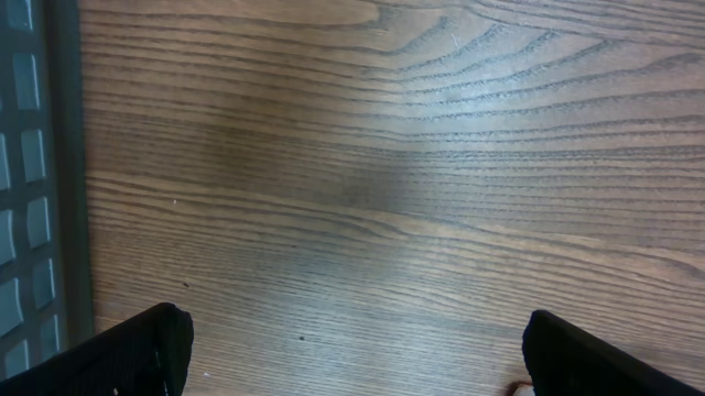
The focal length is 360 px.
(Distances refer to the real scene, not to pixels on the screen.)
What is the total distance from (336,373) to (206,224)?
146 mm

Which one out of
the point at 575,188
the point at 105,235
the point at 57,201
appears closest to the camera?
the point at 57,201

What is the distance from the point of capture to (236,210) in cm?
23.9

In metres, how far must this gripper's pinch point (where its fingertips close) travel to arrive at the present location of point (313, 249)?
0.15

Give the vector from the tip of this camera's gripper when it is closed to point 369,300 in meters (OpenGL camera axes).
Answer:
(0.012, -0.038, -0.157)

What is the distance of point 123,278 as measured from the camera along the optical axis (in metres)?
0.26

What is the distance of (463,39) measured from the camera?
0.21 metres

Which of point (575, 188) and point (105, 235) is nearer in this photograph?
point (575, 188)

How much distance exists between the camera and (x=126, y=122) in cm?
22.7

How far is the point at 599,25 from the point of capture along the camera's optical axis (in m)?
0.20

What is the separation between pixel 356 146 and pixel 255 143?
0.06 meters

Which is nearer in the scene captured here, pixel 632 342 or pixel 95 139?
pixel 95 139

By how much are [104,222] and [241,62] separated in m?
0.15

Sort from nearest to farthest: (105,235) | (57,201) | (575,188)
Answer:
1. (57,201)
2. (575,188)
3. (105,235)

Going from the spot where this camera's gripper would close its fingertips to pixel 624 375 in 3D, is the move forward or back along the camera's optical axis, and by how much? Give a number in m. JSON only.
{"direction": "back", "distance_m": 0.032}

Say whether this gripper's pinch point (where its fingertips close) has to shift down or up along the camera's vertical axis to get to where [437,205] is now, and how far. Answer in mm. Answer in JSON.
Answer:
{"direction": "up", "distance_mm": 30}

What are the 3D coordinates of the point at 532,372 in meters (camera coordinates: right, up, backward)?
(0.046, -0.045, -0.092)

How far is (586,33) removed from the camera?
0.669 feet

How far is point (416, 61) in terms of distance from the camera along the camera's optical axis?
0.21m

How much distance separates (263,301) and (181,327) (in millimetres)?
164

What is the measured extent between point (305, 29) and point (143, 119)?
0.12 metres

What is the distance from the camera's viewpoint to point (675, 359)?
254 millimetres

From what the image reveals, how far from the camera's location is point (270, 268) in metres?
0.25

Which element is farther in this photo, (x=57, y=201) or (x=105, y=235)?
(x=105, y=235)

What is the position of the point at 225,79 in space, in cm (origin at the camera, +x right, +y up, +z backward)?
(-7.9, 7.3, -21.8)

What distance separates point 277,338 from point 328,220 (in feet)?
0.33

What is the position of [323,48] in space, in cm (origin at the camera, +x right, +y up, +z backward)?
(-1.8, 8.9, -21.2)
